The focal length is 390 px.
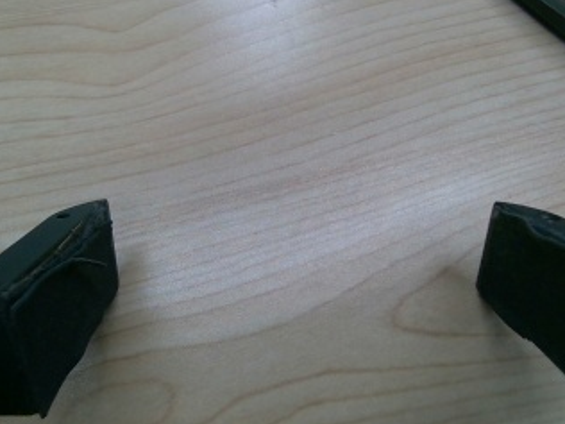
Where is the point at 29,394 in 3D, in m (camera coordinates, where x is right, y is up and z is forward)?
(-0.040, -0.029, 0.058)

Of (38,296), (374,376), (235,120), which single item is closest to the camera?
(38,296)

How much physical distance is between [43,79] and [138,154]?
0.046 m

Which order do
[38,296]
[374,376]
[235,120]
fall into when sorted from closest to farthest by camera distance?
[38,296]
[374,376]
[235,120]

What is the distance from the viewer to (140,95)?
119mm

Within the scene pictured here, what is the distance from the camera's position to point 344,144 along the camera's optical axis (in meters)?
0.116

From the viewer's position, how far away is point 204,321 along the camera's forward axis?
0.092 m

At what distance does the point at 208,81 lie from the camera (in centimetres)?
12.3

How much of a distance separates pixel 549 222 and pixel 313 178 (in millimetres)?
55

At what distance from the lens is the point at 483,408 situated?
89mm

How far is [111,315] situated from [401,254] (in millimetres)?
74

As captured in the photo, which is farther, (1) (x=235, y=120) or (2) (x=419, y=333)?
(1) (x=235, y=120)

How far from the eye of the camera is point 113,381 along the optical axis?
0.085 metres

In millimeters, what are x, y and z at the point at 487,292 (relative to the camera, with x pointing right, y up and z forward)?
(49, -19, 97)

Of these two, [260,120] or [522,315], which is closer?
[522,315]

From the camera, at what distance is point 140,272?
0.096 m

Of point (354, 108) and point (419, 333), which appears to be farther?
point (354, 108)

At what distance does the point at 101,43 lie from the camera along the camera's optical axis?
0.419 feet

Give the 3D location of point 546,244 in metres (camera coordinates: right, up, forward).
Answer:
(0.046, -0.006, 0.071)

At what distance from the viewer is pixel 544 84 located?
0.425 ft

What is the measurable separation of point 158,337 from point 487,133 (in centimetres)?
11.0

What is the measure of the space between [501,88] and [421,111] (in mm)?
29

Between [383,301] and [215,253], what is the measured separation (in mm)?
44
